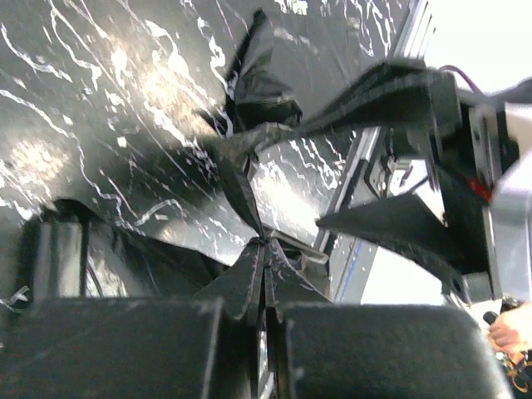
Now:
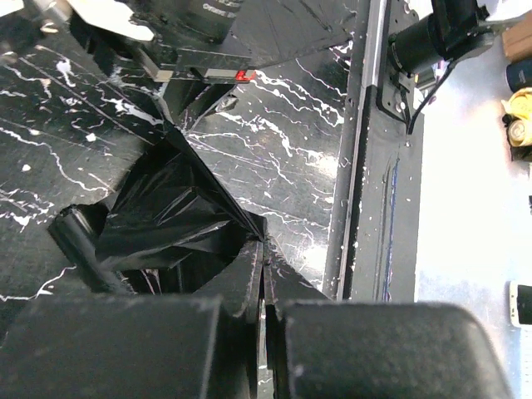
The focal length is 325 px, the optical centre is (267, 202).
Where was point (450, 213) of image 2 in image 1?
[388, 286]
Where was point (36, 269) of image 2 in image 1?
[22, 271]
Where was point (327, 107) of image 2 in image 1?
[328, 170]
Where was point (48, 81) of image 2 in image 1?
[99, 71]
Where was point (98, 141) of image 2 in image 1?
[128, 148]
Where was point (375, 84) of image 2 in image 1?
[368, 159]
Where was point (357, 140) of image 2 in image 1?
[339, 203]
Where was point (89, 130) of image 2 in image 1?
[122, 133]
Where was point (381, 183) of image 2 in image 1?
[347, 249]
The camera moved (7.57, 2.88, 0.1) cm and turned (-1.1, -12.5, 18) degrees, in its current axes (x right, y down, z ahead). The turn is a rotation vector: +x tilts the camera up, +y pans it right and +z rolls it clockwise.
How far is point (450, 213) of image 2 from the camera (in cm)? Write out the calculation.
Same point in image 1: (388, 286)
Lens distortion: small
Without the rotation = (388, 286) rotated by (1.1, 12.5, -18) degrees = (498, 231)
Parallax in x = 498 - 450 = 48 px
Pixels from centre = 498 - 267 = 231 px
Depth = (focal length * move right - pixels from centre * move ahead) / parallax = (325 * 7.57 - 231 * 0.1) / 48 = (2460.25 - 23.1) / 48 = 2437.15 / 48 = 50.8 cm
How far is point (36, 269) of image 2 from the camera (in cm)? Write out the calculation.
Same point in image 1: (22, 271)
Lens distortion: small
Without the rotation = (22, 271) rotated by (1.1, 12.5, -18) degrees = (146, 310)
Parallax in x = 146 - 36 = 110 px
Pixels from centre = 146 - 267 = -121 px
Depth = (focal length * move right - pixels from centre * move ahead) / parallax = (325 * 7.57 - (-121) * 0.1) / 110 = (2460.25 - (-12.1)) / 110 = 2472.35 / 110 = 22.5 cm
